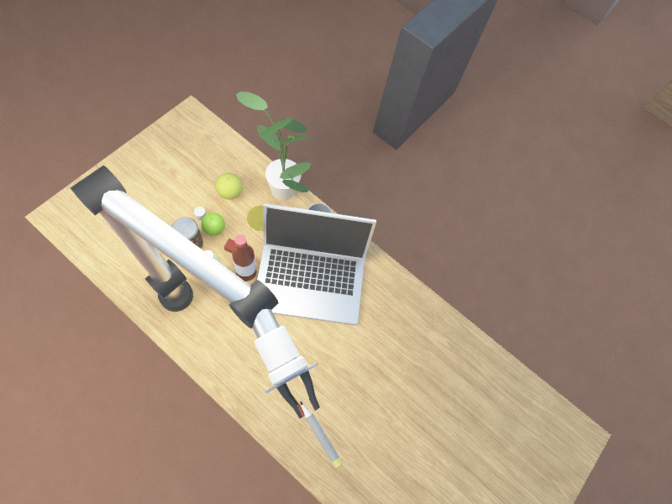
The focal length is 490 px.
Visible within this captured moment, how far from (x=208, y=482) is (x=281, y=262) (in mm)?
1103

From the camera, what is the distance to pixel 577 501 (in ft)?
6.900

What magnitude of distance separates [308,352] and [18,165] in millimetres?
2010

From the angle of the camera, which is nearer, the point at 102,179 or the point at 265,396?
the point at 102,179

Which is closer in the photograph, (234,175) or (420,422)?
(420,422)

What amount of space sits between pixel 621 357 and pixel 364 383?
167.1 centimetres

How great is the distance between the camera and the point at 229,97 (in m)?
2.774

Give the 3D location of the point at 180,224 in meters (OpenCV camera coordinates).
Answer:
(-0.442, -0.077, 1.383)

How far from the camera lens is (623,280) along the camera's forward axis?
2.561 meters

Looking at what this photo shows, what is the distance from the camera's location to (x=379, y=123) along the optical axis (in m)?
2.672

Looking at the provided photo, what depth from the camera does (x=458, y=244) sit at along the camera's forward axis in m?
2.544

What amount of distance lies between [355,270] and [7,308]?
66.49 inches

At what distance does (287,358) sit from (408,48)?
5.501ft

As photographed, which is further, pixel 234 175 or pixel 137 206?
pixel 234 175

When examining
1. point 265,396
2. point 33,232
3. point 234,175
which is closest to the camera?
point 265,396

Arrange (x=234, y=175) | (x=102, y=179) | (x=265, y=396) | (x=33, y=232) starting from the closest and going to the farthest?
(x=102, y=179) < (x=265, y=396) < (x=234, y=175) < (x=33, y=232)

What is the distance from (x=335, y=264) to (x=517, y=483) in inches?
30.75

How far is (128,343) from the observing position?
217.6cm

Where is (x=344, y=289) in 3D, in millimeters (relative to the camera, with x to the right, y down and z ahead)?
(26, 112, 1459)

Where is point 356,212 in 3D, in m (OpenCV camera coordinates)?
(0.108, -0.205, 2.558)

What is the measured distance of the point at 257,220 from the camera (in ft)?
5.021

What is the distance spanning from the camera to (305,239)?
4.749 ft

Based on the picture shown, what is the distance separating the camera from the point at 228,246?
1462 millimetres
